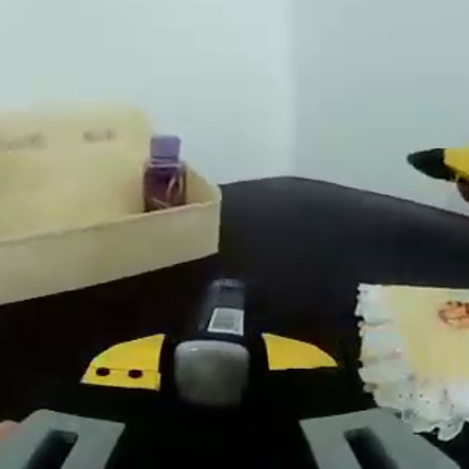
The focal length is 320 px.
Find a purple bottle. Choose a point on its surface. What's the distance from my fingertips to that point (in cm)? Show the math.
Where the fingertips would meet: at (199, 318), depth ≈ 12.4 cm
Purple bottle: at (164, 174), depth ≈ 27.9 cm
Ahead = object depth - fingertip depth = 27.9 - 12.4 = 15.5 cm
Right of the fingertips ≈ -3.4 cm
Down from the fingertips ≈ -6.9 cm
Total distance = √(ahead² + right² + down²) = √(15.5² + (-3.4)² + (-6.9)²) = 17.3 cm
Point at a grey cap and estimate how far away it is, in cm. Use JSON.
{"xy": [213, 373], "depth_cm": 9.1}
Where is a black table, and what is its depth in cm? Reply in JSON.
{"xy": [318, 240], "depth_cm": 32.5}
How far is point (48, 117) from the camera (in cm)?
35.6
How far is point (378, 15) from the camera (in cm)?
45.1
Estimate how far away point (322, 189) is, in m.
0.56
